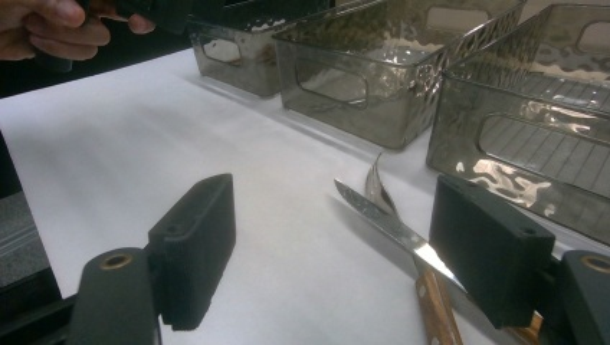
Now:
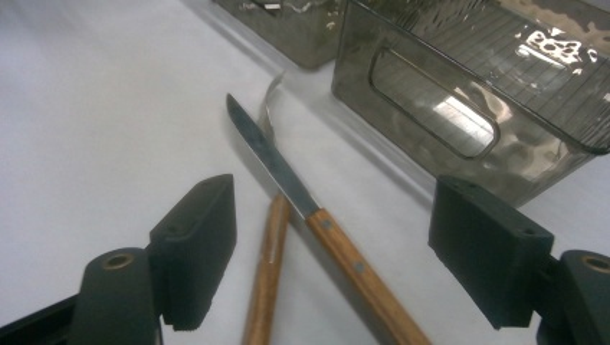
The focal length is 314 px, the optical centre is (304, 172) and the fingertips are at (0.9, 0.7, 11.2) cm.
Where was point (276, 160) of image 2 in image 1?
[404, 230]
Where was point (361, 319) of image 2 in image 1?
out of view
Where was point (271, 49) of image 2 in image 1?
[353, 138]
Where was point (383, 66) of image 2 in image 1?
[490, 130]
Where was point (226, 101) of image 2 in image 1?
[336, 185]
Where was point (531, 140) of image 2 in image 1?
out of view
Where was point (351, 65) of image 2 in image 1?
[452, 136]
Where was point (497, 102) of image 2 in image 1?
out of view
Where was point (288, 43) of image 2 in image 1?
[372, 130]
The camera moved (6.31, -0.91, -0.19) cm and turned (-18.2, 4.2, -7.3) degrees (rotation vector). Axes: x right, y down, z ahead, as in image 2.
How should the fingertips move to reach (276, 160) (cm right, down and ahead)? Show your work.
In image 1: (404, 230)
Lens distortion: small
Corrected for the turn = (404, 230) rotated by (18.2, -4.2, 7.3) degrees = (376, 140)
Shift in x = 376 − 276 = 100 px
Pixels from centre = 376 − 304 = 72 px
Depth = (focal length × move right − pixels from centre × move ahead) / shift = (314 × 6.31 − 72 × (-0.19)) / 100 = (1981.34 − (-13.68)) / 100 = 1995.02 / 100 = 20.0 cm
Right of the camera = (x − centre x) × depth / focal length = (276 − 304) × 20.0 / 314 = -1.8 cm
Down from the camera = (y − centre y) × depth / focal length = (160 − 172) × 20.0 / 314 = -0.8 cm
From the fingertips = (right, down, depth) − fingertips = (-1.8, -0.8, 20.0) − (0.9, 0.7, 11.2) = (-2.7, -1.5, 8.8) cm
Between the fingers? no
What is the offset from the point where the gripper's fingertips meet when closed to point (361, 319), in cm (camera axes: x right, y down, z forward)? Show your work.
In image 1: out of view, so can't triangulate
Estimated depth ≈ 15.8 cm
Right of the camera = (x − centre x) × depth / focal length = (361 − 304) × 15.8 / 314 = 2.9 cm
Down from the camera = (y − centre y) × depth / focal length = (319 − 172) × 15.8 / 314 = 7.4 cm
From the fingertips = (right, down, depth) − fingertips = (2.9, 7.4, 15.8) − (0.9, 0.7, 11.2) = (2.0, 6.7, 4.6) cm
Between the fingers? no
